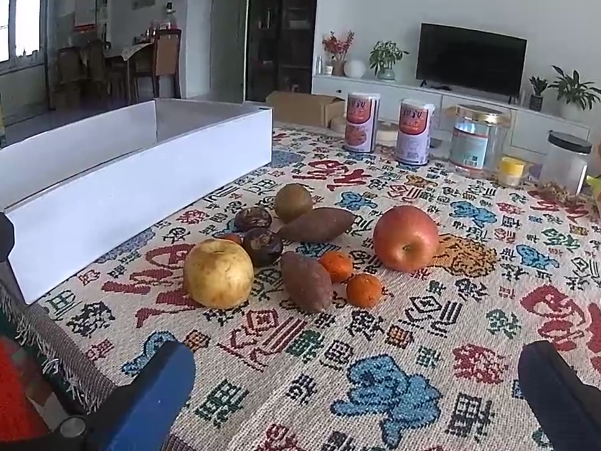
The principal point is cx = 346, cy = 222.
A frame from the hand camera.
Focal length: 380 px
**Question:** What is the position of the red apple expressed in the camera frame? Axes: x right, y down, z forward. Answer in m.
**Answer:** (0.049, 0.003, 0.369)

